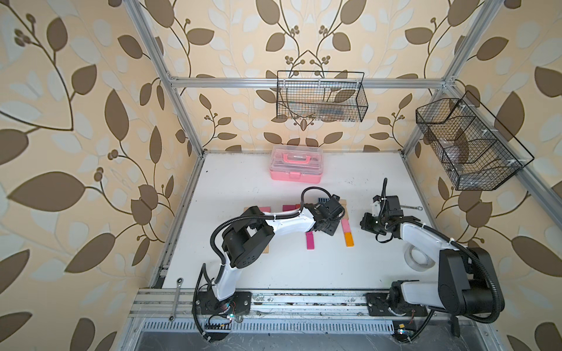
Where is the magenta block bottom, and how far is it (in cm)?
(310, 243), 88.3 cm
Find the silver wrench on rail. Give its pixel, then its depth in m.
(179, 282), 0.803 m
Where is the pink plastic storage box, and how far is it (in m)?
(297, 164), 1.014 m
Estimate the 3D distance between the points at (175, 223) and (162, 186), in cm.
19.4
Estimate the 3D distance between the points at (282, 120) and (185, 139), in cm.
52.0
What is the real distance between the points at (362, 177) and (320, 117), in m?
0.42
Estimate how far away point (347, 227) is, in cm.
94.2
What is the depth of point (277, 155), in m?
1.11
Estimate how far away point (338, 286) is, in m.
0.80
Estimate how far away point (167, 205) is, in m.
0.97
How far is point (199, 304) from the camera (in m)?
0.75
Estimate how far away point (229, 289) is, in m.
0.62
